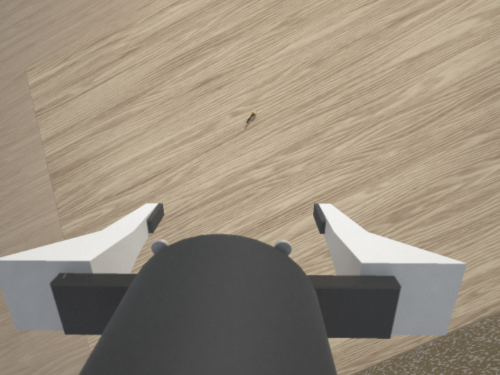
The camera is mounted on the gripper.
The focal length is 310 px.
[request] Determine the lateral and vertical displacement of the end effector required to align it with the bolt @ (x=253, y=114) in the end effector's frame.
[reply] 0.2 in to the right; 0.5 in up
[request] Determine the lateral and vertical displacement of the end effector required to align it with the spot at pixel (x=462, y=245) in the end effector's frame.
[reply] 8.5 in to the right; 3.8 in down
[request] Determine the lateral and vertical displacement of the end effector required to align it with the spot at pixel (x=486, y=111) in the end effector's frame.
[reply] 10.2 in to the right; 0.9 in up
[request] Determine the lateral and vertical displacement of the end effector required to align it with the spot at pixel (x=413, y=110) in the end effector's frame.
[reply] 7.4 in to the right; 0.9 in up
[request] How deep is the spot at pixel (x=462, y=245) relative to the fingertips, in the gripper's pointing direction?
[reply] ~4.9 in
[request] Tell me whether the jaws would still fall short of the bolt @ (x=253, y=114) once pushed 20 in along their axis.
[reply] no
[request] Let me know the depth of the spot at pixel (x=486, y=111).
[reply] ~13.2 in
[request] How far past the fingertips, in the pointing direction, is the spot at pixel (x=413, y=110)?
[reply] ~8.5 in
